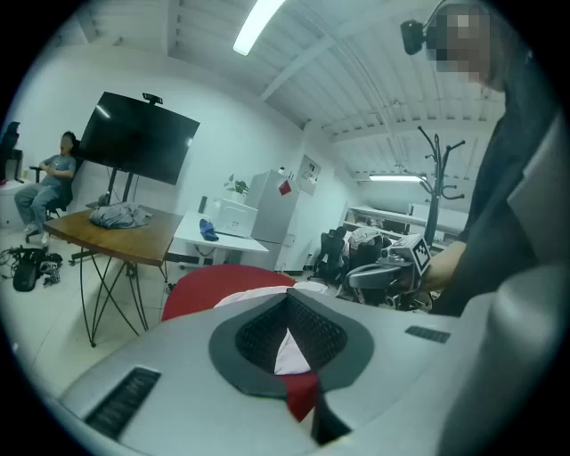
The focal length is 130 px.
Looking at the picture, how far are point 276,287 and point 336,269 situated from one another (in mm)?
2032

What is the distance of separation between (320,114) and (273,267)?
2.534 metres

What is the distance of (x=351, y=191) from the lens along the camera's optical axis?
129.21 inches

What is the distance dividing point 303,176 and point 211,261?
1863mm

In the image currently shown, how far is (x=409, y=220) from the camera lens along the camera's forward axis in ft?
7.069

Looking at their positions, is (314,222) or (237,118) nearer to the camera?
(237,118)

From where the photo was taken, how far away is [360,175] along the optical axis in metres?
3.143

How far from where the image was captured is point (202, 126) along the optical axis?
4.232ft

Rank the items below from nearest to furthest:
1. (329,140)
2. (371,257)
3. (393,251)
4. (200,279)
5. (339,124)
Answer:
(393,251), (200,279), (371,257), (339,124), (329,140)

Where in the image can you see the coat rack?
(439, 174)

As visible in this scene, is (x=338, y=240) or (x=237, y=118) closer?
(x=237, y=118)

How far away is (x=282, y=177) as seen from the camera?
1.510 metres

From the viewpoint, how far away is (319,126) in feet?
6.856

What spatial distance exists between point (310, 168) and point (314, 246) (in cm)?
151.3

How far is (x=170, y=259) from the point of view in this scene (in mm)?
1381

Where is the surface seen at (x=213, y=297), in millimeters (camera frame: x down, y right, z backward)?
(219, -221, -351)

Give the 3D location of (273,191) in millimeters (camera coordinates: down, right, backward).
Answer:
(-382, -134, -1484)

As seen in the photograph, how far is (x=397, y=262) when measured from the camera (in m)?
0.206
